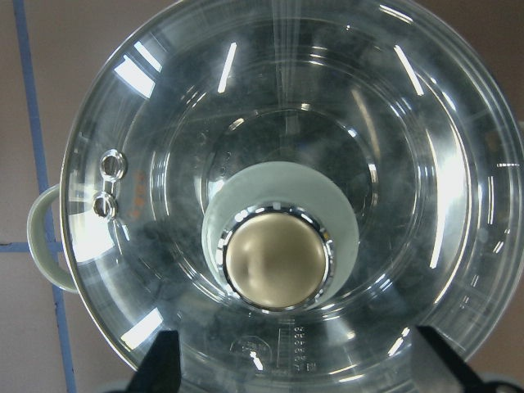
The left/right displacement of the lid at (361, 94) relative to the tool tip is 5.6 cm to the right.
From the wrist cam's viewpoint, getting the tool on the lid at (361, 94) means going up.
To be level with the lid at (361, 94), the gripper must still advance 11.6 cm.
